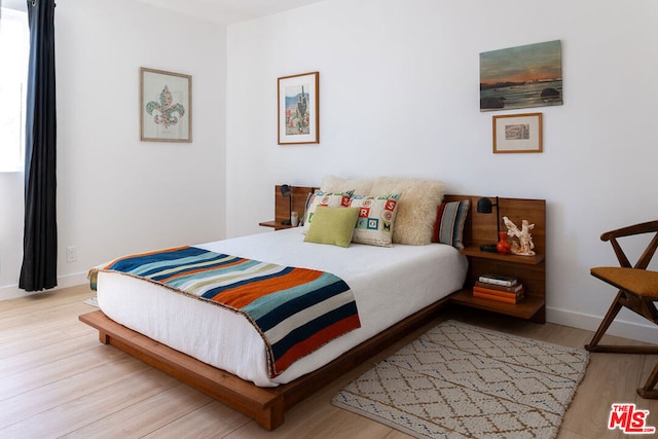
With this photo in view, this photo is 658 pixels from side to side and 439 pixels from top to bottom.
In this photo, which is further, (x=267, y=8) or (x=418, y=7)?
(x=267, y=8)

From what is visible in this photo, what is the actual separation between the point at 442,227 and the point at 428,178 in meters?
0.50

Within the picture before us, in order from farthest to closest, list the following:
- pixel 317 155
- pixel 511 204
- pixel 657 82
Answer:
pixel 317 155 > pixel 511 204 > pixel 657 82

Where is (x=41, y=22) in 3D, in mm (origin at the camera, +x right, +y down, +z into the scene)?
(-2253, -1547, 3484)

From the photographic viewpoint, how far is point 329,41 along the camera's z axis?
13.6 ft

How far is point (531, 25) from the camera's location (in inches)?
121

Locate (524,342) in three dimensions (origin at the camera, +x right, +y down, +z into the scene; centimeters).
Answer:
(121, 76, 275)

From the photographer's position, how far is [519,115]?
124 inches

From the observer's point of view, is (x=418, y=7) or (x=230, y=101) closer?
(x=418, y=7)

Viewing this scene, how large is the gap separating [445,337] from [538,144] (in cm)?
148

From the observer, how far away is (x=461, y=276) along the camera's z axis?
333cm

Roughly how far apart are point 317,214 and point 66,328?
6.19 ft

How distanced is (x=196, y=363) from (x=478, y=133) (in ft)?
8.32

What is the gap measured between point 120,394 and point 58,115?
2.69 m

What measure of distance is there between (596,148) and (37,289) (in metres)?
4.28

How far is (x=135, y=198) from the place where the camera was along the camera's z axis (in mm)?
4324

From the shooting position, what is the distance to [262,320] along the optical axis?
181 centimetres

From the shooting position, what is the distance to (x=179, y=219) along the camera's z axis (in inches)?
186

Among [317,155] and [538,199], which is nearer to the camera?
[538,199]

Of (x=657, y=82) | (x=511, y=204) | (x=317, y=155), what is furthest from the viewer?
(x=317, y=155)

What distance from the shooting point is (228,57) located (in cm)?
504

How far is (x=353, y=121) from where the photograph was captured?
13.3 feet

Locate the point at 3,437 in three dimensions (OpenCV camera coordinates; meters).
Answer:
(-1.33, 0.89, 1.81)
